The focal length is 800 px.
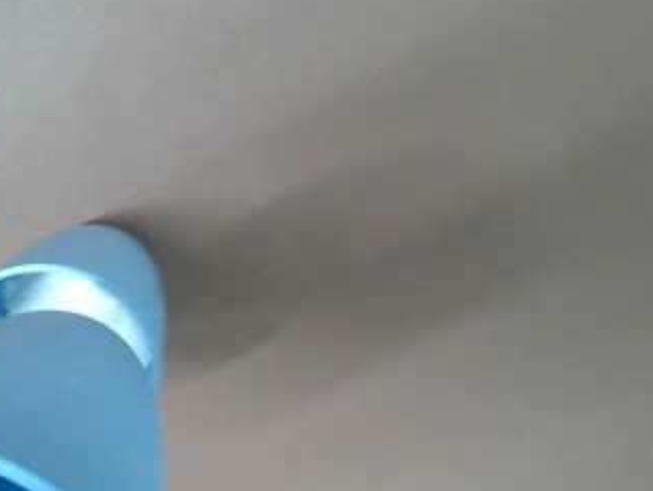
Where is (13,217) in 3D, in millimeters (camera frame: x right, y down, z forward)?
(-146, -13, 354)

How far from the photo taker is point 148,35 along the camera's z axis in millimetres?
339

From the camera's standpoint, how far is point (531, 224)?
0.379 metres

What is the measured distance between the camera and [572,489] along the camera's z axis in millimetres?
420

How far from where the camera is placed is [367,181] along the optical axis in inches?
14.40

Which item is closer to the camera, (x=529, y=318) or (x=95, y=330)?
(x=95, y=330)

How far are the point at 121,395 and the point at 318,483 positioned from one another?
10.45 inches

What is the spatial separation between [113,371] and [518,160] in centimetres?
25.0

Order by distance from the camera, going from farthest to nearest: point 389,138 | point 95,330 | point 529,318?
point 529,318, point 389,138, point 95,330

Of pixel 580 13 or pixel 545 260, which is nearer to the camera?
pixel 580 13

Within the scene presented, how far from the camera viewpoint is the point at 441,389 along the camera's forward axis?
398 millimetres

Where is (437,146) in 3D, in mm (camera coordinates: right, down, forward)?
(48, -44, 365)

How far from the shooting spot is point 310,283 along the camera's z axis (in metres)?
0.376

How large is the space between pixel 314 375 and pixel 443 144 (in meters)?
0.125

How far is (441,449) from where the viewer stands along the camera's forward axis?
407mm

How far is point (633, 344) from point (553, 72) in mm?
137

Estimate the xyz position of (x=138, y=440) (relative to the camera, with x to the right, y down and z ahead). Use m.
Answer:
(-0.037, 0.039, 0.153)

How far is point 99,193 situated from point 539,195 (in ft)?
0.654

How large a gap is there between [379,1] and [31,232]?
0.186m

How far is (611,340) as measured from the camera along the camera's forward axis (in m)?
0.399

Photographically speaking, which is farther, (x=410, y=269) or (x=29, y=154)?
(x=410, y=269)

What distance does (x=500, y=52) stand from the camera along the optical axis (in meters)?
0.357

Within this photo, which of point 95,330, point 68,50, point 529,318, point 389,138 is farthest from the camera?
point 529,318
